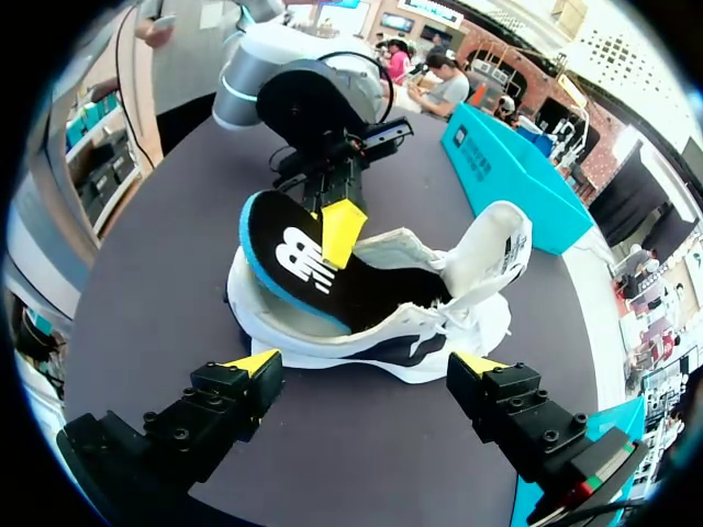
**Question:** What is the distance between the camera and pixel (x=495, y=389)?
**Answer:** 63 millimetres

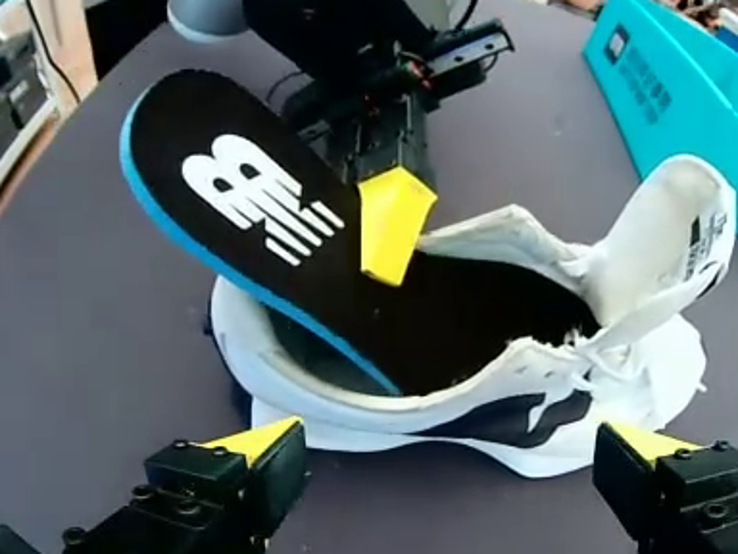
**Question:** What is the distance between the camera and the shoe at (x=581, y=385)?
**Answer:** 158 millimetres

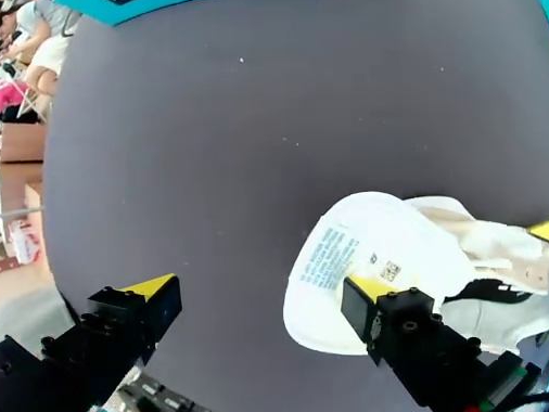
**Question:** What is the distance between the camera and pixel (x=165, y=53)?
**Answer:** 207 millimetres

